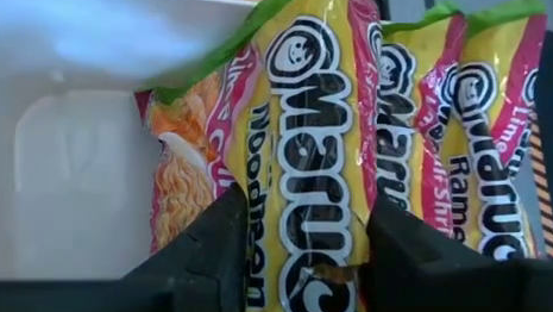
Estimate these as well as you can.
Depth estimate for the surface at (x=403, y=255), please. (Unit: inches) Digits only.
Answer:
2.6
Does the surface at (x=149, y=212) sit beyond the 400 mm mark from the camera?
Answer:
no
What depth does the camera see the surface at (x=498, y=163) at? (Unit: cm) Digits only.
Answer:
11.4
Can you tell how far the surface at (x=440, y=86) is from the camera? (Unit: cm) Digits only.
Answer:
12.2
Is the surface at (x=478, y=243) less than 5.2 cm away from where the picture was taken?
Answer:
no
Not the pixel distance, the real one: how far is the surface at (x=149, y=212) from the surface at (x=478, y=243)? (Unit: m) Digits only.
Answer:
0.127
